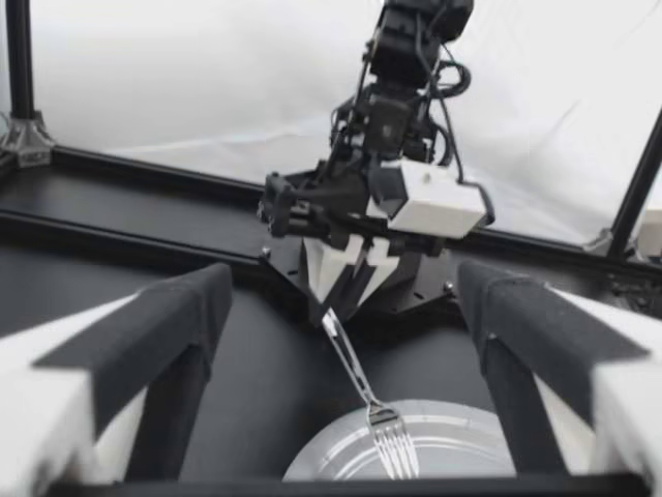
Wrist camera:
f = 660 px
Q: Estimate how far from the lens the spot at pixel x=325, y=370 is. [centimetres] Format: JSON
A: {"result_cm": 57.0}
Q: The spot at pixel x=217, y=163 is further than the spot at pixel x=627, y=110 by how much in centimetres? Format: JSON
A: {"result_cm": 12.3}
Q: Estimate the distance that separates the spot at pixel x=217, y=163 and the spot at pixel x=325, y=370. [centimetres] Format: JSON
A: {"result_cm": 46.8}
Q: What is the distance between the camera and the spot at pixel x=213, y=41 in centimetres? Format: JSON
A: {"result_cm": 88.5}
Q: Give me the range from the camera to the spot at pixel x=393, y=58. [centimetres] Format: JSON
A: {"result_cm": 48.4}
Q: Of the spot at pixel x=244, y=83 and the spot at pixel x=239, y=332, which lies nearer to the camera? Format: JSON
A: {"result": "spot at pixel x=239, y=332"}
